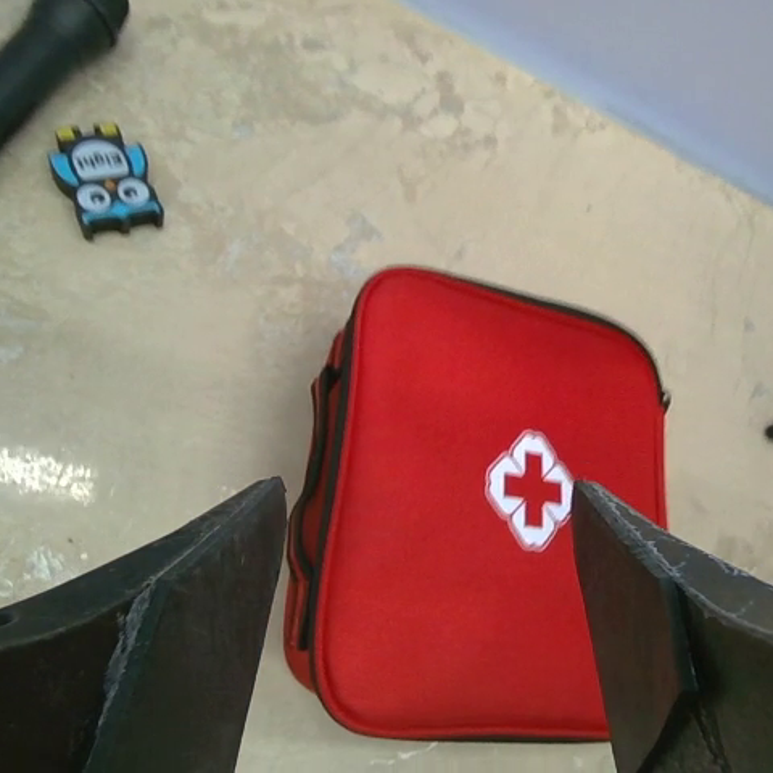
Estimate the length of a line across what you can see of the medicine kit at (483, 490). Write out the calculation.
Physical span ≈ 24.7 cm
Opposite edges: (443, 737), (515, 294)
Span in the image = √((515 − 443)² + (737 − 294)²) = 449 px
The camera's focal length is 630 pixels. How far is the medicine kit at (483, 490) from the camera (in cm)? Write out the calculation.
Distance from the camera = focal length × physical span ÷ span in the image = 630 × 24.7 ÷ 449 = 34.7 cm
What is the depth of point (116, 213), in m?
0.38
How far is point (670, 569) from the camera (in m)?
0.09
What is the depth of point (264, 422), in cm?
40.3
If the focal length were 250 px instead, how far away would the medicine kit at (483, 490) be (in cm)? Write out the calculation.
Distance from the camera = focal length × physical span ÷ span in the image = 250 × 24.7 ÷ 449 = 13.8 cm
